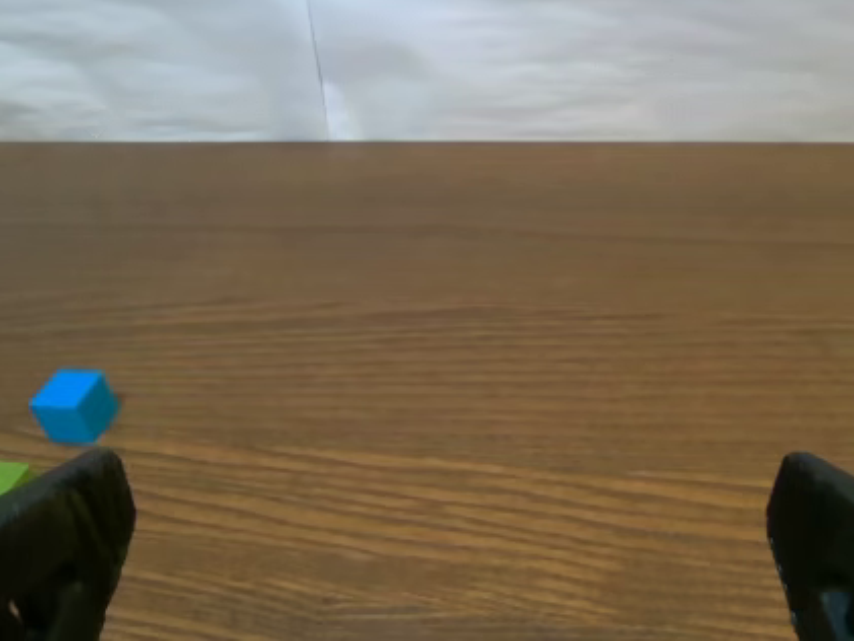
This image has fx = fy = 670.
Input: After mirroring the image top-to-bottom, on which side of the gripper, left or right, would the blue cube at (74, 404) sit?
Output: left
Input: If this image were displayed mirrored, would the blue cube at (74, 404) show up on the right or left half?
Output: right
